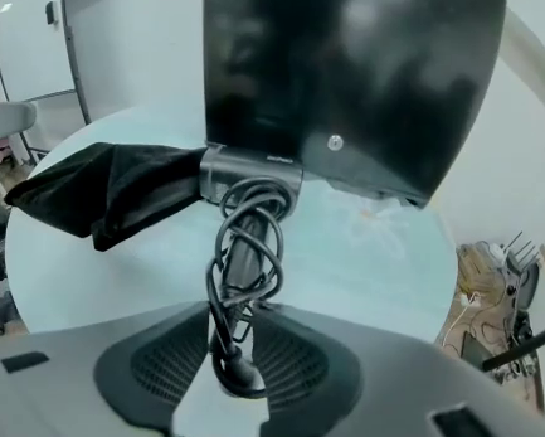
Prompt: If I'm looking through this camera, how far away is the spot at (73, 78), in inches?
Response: 17.3 in.

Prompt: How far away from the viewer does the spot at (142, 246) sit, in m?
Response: 0.175 m.

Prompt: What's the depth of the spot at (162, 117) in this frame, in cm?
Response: 45.6 cm.

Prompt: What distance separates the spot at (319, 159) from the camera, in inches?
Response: 11.1 in.

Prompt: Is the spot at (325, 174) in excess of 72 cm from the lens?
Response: No.

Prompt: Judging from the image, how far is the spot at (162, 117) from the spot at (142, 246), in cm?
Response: 47.1 cm.

